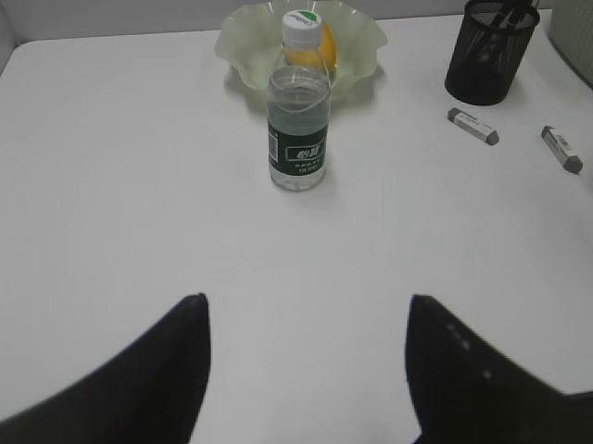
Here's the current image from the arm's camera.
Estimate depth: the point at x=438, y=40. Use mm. It's 665 mm away.
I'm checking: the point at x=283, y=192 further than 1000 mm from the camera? nope
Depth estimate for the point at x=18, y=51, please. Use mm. Around 633 mm.
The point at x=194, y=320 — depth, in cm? 10.4 cm.
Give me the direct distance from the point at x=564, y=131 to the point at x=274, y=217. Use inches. It comes to 14.1 in.
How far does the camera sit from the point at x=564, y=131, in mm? It's 534 mm away.
